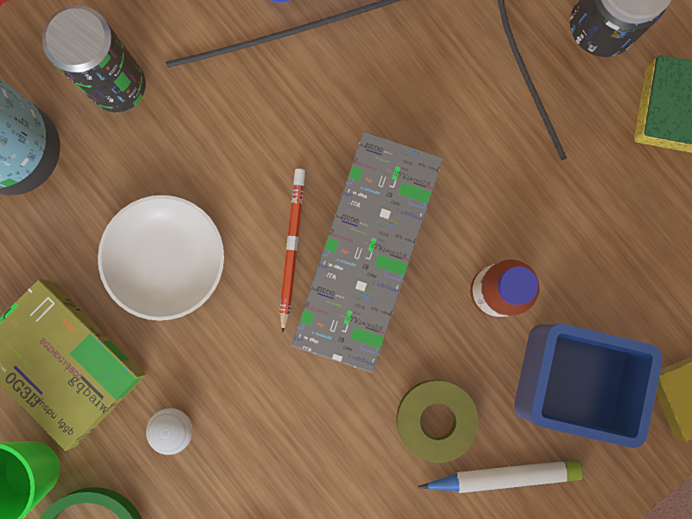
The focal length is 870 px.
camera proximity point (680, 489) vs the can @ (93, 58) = can @ (93, 58)
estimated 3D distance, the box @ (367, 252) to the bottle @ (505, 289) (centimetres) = 12
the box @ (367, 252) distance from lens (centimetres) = 72
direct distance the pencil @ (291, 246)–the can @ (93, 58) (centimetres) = 23
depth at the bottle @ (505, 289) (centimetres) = 69
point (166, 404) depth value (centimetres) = 78
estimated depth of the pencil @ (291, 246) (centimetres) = 78
